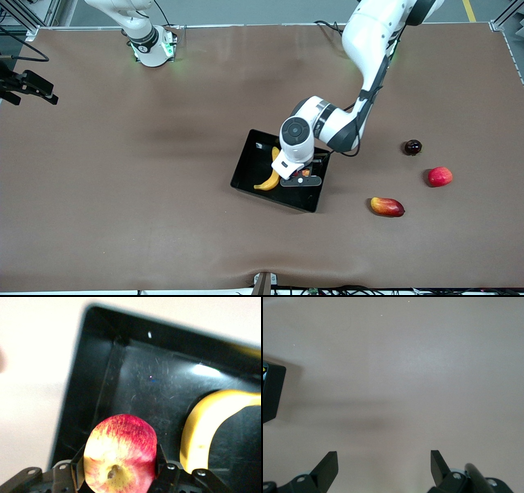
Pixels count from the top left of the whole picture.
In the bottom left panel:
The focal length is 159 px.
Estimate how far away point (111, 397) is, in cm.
27.0
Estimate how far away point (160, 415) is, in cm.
26.0
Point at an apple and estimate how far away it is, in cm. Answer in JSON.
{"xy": [120, 454], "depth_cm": 11.5}
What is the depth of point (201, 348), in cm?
18.9
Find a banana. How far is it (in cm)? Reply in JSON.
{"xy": [203, 427], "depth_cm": 21.0}
